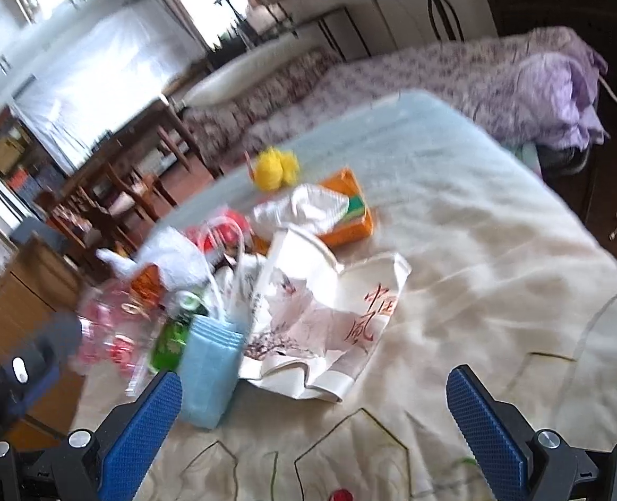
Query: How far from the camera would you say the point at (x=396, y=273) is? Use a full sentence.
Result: The point at (x=396, y=273) lies at roughly 0.17m from the camera.
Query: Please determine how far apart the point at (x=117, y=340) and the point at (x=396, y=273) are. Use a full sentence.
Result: From the point at (x=117, y=340) to the point at (x=396, y=273) it is 0.16m.
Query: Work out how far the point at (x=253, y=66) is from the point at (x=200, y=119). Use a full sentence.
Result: The actual distance between the point at (x=253, y=66) and the point at (x=200, y=119) is close to 0.35m.
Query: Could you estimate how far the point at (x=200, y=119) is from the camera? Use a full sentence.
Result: Relative to the camera, the point at (x=200, y=119) sits at a depth of 1.41m.
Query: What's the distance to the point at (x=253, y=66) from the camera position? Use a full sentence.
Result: From where the picture was taken, the point at (x=253, y=66) is about 1.38m away.
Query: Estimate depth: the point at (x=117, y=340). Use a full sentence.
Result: The point at (x=117, y=340) sits 0.16m from the camera.
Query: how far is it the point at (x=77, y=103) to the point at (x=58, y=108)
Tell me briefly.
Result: Straight-line distance, the point at (x=77, y=103) to the point at (x=58, y=108): 0.22m.
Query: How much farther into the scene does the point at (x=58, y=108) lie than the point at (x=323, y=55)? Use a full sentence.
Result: The distance from the camera to the point at (x=58, y=108) exceeds that to the point at (x=323, y=55) by 0.95m.
